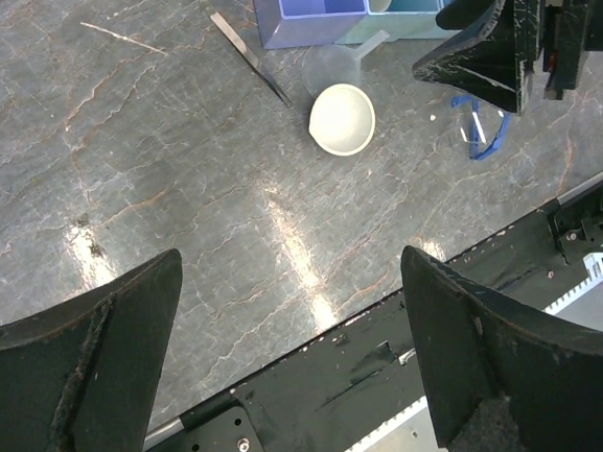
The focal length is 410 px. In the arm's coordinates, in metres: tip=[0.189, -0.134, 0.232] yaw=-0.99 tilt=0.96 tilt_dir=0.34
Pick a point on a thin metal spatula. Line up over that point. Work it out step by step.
Thin metal spatula: at (207, 6)
Going straight down, the gripper lands at: (212, 236)
Error right in the image ≈ -0.006 m
Error up in the image ≈ 0.204 m
Image right, in the arm's axes = (cos(yaw), sin(yaw)) = (cos(-0.99), sin(-0.99)) = (0.549, -0.836)
Image up, in the arm's axes = (-sin(yaw), cos(yaw)) = (0.836, 0.549)
Move = error right * image right + error up * image up = -0.006 * (0.549, -0.836) + 0.204 * (0.836, 0.549) = (0.167, 0.117) m
Goal = tip + move = (0.189, -0.134) + (0.167, 0.117) = (0.356, -0.017) m
Length of the move = sqrt(0.167^2 + 0.117^2) = 0.204 m
Lined up before moving (within 0.02 m)? 0.204 >= 0.02, so no
